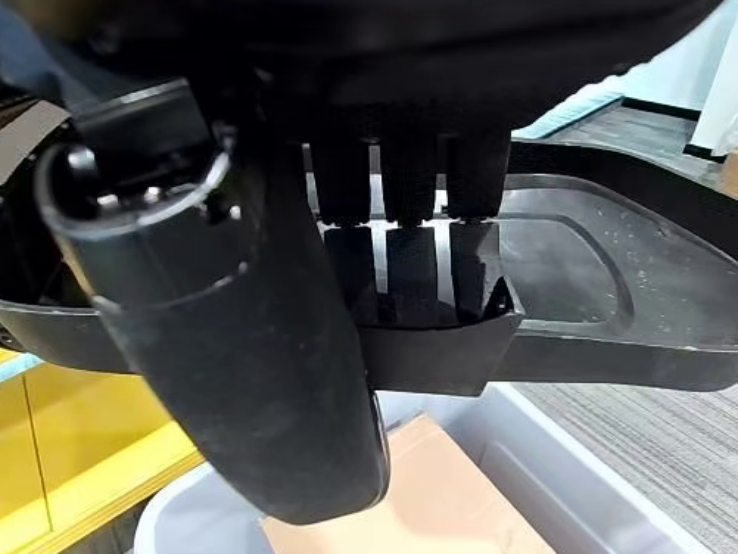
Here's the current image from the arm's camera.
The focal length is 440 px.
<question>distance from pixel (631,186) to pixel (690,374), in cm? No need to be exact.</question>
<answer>Close to 14 cm.</answer>
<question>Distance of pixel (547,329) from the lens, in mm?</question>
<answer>I'd estimate 123 mm.</answer>
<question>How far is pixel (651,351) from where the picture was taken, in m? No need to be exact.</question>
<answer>Maybe 0.12 m.</answer>
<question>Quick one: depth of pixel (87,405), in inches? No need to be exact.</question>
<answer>The depth is 30 in.</answer>
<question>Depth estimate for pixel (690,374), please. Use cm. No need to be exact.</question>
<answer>13 cm, roughly.</answer>
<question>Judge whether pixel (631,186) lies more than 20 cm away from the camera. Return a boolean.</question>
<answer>True</answer>
